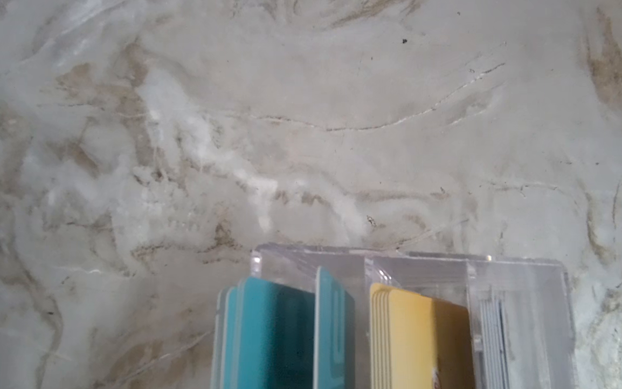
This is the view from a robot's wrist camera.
Estimate the distance between the camera and pixel <223, 42>. Round it. Tell me briefly. 22 cm from the camera.
How far away does pixel <63, 300> sit from the point where this was shot? Round it. Answer in a sentence. It's roughly 17 cm from the lens.
which is deeper pixel <439, 213> or pixel <461, 26>
Answer in a sentence. Pixel <461, 26> is the farther one.
please estimate depth for pixel <556, 49>
Round it. Answer in a sentence. Pixel <556, 49> sits about 20 cm away.
What distance is there between pixel <223, 42> and pixel <63, 300>? Round it. Tell me briefly. Roughly 15 cm.
What distance is there between pixel <556, 49> and pixel <439, 213>? Round it. Tell me briefly. Somewhere around 11 cm.
